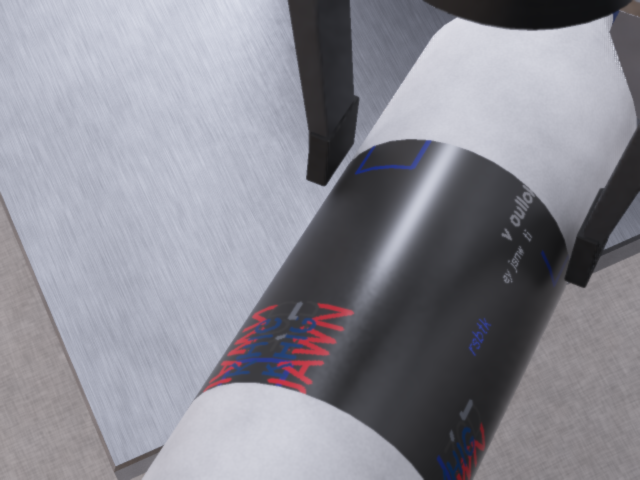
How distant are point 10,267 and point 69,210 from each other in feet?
2.220

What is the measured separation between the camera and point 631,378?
143.9 cm

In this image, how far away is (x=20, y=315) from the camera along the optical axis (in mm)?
1462

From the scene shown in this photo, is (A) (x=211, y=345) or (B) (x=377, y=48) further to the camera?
(B) (x=377, y=48)

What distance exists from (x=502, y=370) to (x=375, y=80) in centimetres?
38.6

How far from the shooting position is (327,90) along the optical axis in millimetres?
514

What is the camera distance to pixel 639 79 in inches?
31.94

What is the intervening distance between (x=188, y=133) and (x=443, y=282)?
38.2cm

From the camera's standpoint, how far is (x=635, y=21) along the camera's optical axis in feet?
2.531

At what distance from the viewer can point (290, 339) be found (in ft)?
1.523

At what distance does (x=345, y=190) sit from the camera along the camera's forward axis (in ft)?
1.706

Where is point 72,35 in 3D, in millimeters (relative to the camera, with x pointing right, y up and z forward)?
(-137, 113, 862)

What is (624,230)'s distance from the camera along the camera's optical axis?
0.819m

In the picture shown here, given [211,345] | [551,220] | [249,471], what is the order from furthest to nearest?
[211,345] → [551,220] → [249,471]

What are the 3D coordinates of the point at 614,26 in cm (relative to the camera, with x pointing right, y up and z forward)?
(14.9, 10.8, 78.8)

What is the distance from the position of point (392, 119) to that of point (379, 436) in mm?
140

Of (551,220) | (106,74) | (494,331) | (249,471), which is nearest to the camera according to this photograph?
(249,471)

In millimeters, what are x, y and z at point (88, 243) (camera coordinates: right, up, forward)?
(-121, -2, 817)

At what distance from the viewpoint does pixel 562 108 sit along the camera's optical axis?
54.1 cm

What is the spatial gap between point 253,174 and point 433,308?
36.8cm

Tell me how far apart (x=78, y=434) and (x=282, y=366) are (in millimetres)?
996

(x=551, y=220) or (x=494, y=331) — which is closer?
(x=494, y=331)
